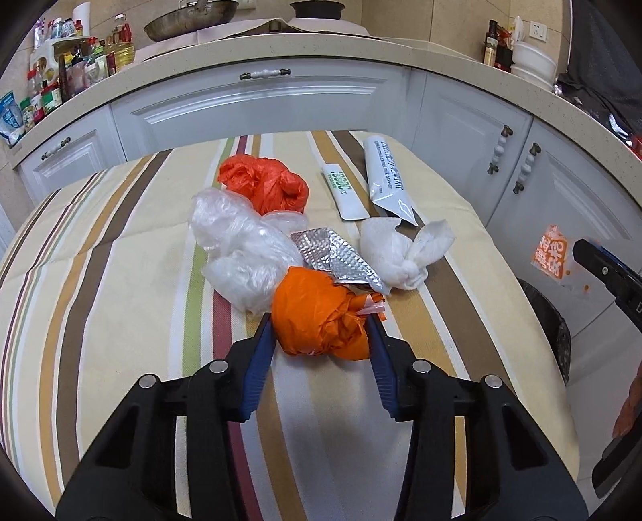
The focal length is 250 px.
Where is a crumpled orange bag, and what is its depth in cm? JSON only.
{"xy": [321, 320], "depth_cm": 9.6}
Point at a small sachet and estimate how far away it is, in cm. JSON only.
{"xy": [344, 192], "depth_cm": 21.4}
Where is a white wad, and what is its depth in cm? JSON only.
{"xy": [401, 252], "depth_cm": 13.9}
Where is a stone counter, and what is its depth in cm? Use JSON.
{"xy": [280, 52], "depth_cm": 40.3}
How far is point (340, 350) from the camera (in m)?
0.105
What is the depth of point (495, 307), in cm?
14.5
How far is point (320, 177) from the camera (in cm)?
24.6
